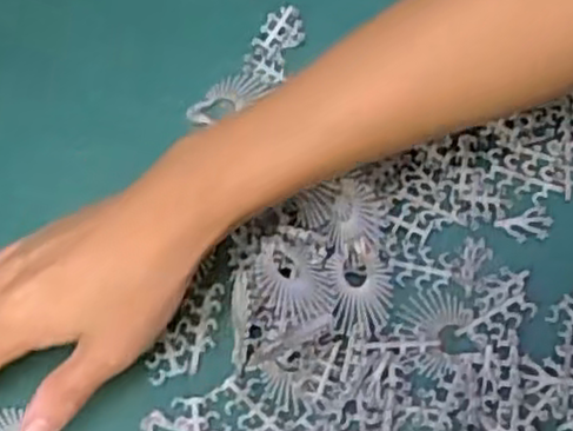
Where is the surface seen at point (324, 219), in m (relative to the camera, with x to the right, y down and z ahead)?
(0.018, 0.002, 0.402)

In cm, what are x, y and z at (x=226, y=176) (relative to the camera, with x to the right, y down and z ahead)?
(-2.3, -1.5, 33.6)

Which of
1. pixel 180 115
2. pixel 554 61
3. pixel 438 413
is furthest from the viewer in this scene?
pixel 180 115

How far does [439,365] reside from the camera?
0.382 meters

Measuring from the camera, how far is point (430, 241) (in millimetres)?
405

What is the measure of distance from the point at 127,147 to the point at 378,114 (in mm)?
180

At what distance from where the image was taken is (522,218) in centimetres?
40.0

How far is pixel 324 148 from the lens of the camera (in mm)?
333

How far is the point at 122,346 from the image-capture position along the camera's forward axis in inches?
13.79

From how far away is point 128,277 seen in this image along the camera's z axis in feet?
1.121

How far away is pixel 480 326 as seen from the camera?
385 mm

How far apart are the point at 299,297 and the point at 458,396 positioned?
0.281ft

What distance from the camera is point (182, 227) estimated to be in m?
0.339

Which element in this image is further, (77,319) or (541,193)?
(541,193)

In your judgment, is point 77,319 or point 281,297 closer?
point 77,319

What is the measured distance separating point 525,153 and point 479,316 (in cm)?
8.6

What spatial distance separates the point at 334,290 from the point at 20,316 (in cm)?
13.3

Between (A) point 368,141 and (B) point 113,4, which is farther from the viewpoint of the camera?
(B) point 113,4

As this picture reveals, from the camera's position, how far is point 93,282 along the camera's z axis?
341mm

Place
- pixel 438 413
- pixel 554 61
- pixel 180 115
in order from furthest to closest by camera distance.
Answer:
1. pixel 180 115
2. pixel 438 413
3. pixel 554 61

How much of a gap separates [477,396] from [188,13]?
0.262 meters

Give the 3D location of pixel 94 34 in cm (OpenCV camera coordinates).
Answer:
(-10.4, -10.0, 48.4)

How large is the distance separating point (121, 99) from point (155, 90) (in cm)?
1.8
